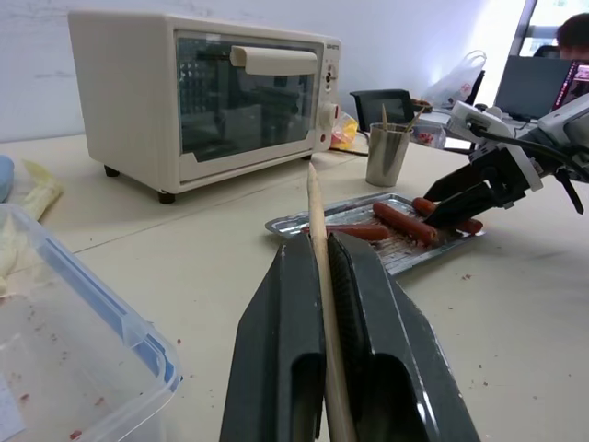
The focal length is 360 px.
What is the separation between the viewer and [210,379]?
0.648ft

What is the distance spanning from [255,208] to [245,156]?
0.11 metres

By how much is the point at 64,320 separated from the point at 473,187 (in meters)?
0.38

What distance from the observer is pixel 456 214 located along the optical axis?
382mm

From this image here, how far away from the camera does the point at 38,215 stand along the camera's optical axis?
36.0cm

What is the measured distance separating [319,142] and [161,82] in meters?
0.32

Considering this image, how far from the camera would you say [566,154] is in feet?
1.09

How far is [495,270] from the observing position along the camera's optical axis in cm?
32.9

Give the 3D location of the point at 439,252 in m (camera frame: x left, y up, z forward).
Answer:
(-0.139, -0.029, 0.347)

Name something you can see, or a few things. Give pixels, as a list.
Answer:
- skewer (317, 238)

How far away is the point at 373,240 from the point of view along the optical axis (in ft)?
1.18

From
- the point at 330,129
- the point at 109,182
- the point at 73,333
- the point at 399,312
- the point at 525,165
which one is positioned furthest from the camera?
the point at 330,129

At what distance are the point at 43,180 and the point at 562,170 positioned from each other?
55.8cm

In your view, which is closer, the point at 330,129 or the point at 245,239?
the point at 245,239

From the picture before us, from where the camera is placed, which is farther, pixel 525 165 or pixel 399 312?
pixel 525 165

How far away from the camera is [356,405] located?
6.5 cm

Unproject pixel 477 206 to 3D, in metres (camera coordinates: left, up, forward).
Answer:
(-0.187, 0.017, 0.370)

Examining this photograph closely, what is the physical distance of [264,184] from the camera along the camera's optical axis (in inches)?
19.34
